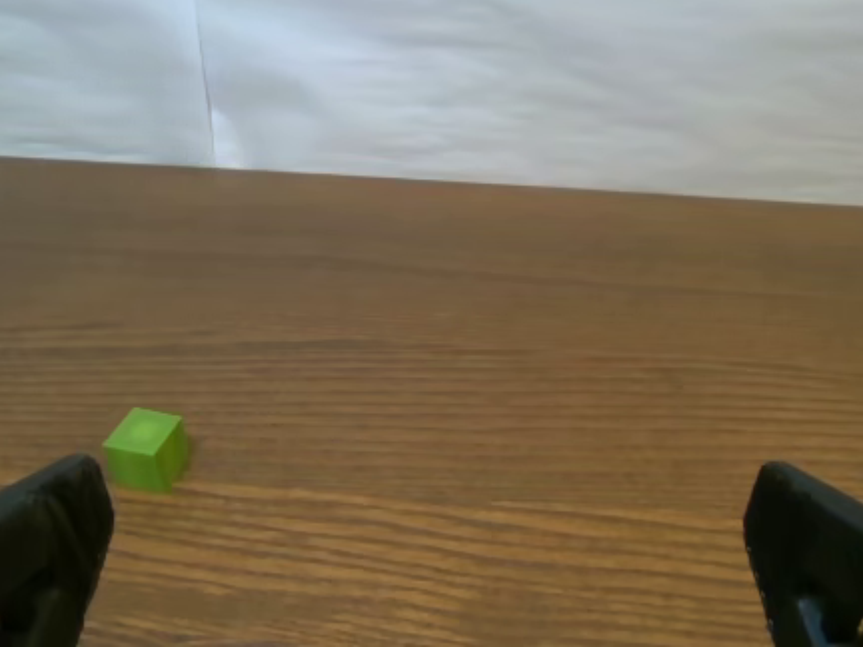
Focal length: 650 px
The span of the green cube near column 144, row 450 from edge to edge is 38 mm.
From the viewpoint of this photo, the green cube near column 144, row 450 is 296 mm away.
